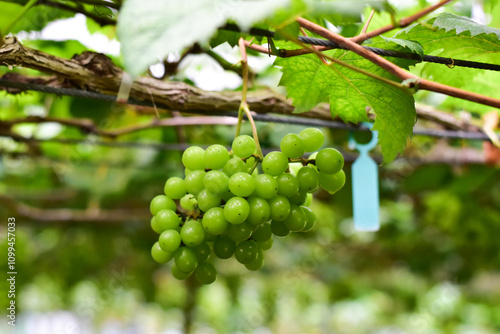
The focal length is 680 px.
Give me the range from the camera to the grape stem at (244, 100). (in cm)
Approximately 47.7 cm
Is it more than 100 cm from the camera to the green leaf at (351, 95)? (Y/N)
N
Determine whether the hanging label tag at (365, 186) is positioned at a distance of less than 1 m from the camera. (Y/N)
Y
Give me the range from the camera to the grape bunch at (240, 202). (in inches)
Approximately 17.3 in
